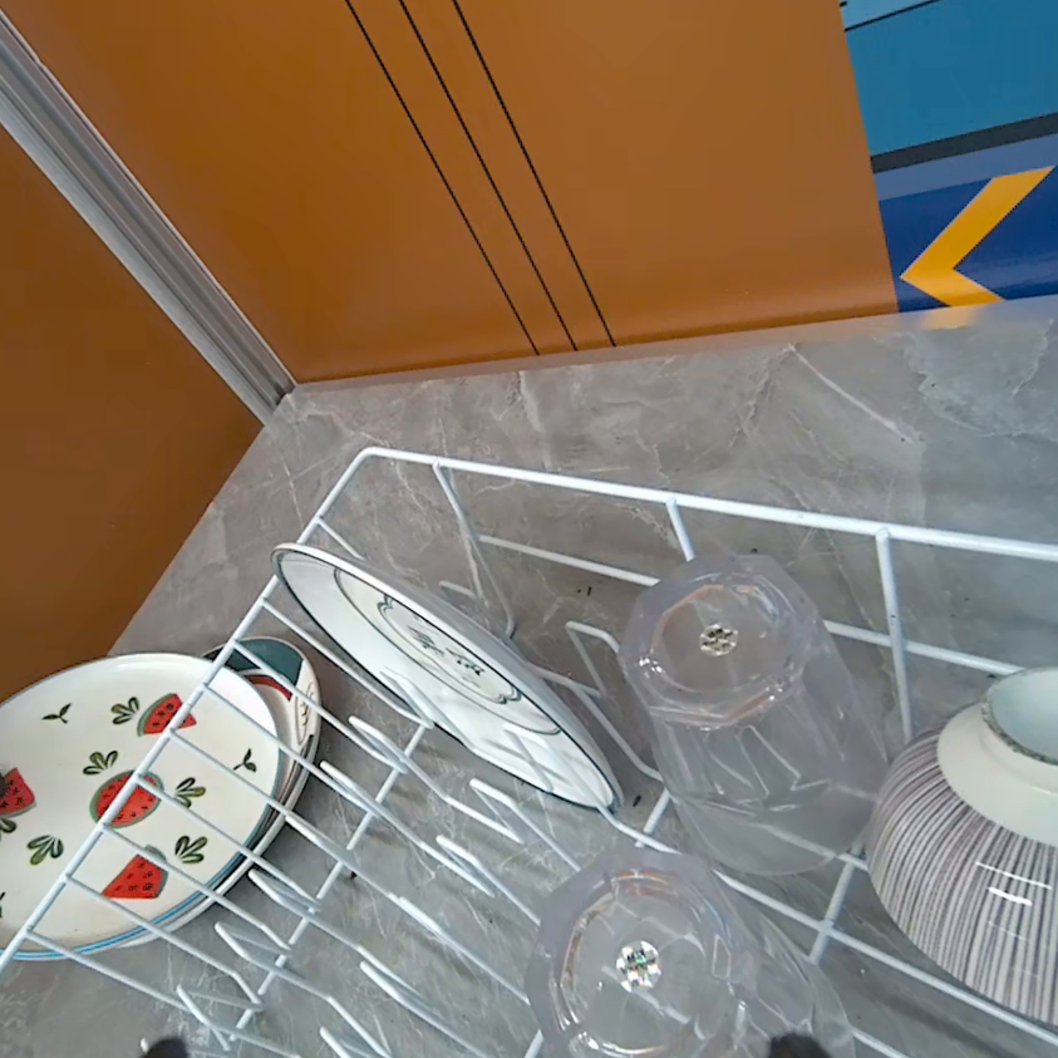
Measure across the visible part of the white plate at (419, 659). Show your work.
Physical span ≈ 17.3 cm
Edge pixels: (279, 546), (617, 791)
Apparent span = √((617 - 279)² + (791 - 546)²) = 417 px
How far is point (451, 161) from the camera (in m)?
0.584
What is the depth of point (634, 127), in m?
0.505
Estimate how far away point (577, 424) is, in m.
0.583
